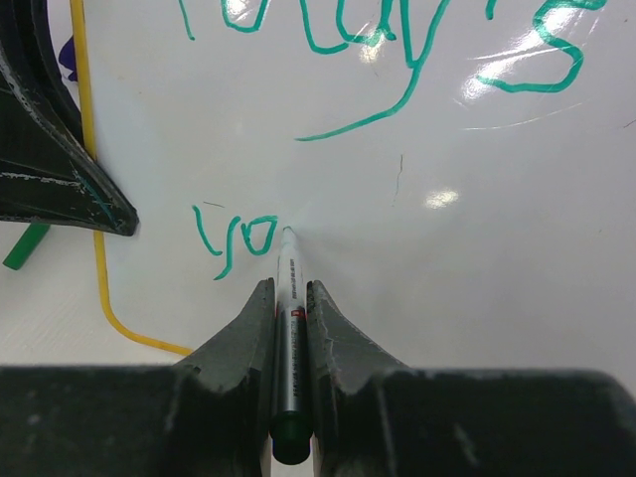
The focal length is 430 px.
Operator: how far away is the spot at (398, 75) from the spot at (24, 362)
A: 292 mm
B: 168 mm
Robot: A
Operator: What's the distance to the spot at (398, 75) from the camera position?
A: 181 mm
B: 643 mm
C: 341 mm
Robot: A
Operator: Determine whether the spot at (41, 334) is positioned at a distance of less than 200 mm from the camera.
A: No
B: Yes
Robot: A
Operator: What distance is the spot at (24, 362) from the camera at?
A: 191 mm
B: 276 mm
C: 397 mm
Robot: B
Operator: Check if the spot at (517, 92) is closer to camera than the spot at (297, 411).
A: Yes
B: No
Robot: B
